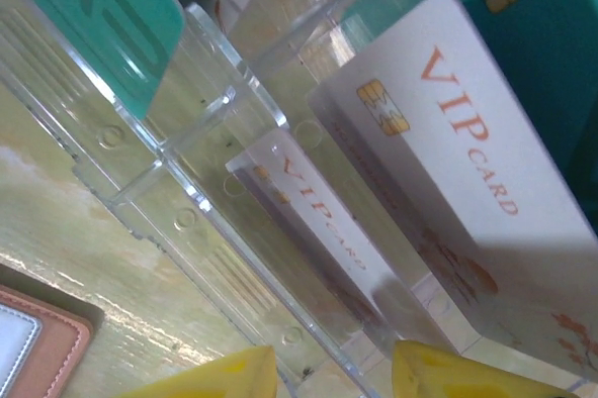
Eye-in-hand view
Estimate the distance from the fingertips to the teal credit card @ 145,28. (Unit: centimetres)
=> 8.2
